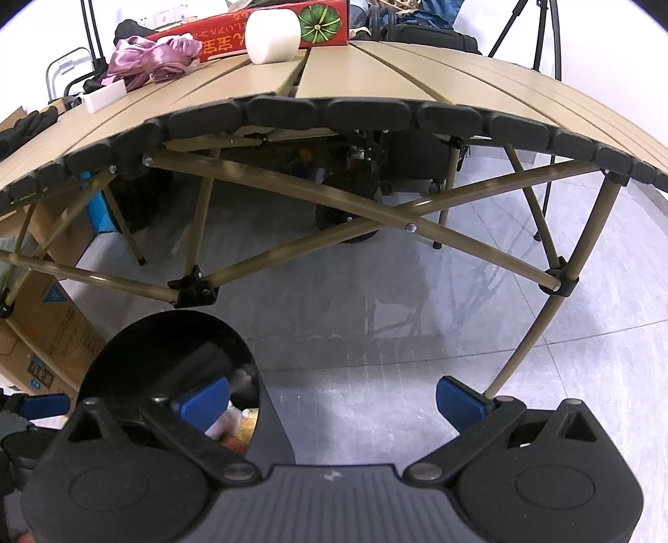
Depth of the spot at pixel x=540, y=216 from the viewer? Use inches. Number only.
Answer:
13.1
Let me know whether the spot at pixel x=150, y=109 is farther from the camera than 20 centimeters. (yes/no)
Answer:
No.
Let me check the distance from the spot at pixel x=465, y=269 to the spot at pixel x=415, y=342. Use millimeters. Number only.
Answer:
267
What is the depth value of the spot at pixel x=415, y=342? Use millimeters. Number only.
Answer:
607
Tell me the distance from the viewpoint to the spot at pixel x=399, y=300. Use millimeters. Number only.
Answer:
687
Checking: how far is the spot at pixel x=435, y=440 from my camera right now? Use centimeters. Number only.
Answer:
46.2
